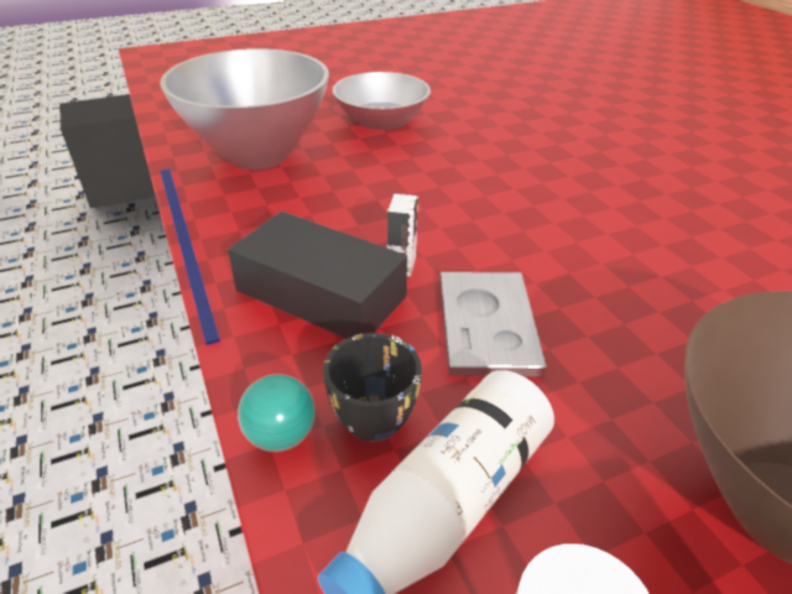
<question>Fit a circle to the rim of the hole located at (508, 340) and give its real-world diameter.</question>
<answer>2cm</answer>
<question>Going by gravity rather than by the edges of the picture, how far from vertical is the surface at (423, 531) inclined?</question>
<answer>51°</answer>
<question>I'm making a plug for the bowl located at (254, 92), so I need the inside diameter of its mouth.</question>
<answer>15cm</answer>
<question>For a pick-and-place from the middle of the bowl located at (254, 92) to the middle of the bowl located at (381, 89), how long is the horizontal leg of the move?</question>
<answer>16cm</answer>
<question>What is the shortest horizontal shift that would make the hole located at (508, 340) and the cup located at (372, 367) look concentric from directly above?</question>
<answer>11cm</answer>
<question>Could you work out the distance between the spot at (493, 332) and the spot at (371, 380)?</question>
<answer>10cm</answer>
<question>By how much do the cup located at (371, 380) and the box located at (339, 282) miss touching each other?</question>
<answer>3cm</answer>
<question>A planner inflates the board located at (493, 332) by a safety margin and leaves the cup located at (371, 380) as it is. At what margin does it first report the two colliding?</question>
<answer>4cm</answer>
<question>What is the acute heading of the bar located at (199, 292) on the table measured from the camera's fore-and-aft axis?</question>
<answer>24°</answer>
